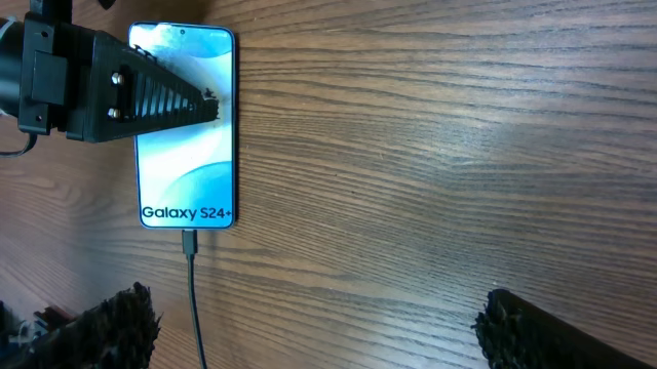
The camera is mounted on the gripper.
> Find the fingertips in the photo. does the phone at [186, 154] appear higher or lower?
higher
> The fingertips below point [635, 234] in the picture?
yes
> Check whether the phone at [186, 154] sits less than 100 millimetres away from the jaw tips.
no
